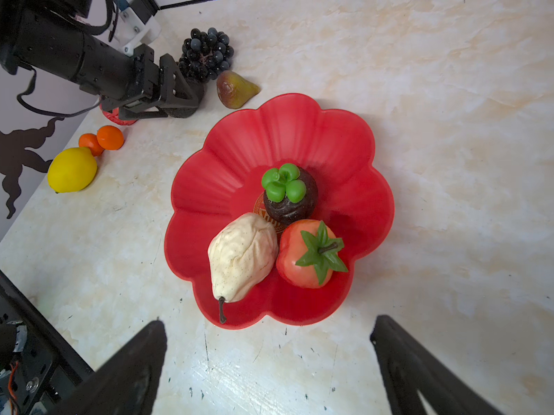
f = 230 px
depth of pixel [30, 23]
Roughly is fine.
roughly 8 in

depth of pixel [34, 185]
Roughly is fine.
roughly 22 in

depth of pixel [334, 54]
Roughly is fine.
roughly 14 in

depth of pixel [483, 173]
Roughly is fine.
roughly 9 in

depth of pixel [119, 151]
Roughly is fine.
roughly 18 in

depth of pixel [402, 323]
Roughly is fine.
roughly 9 in

